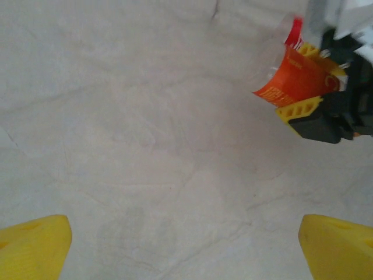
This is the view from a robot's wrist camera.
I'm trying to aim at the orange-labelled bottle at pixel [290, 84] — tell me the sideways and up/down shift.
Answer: 4.1 inches right and 0.9 inches up.
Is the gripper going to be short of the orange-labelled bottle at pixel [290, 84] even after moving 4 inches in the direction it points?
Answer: Yes.
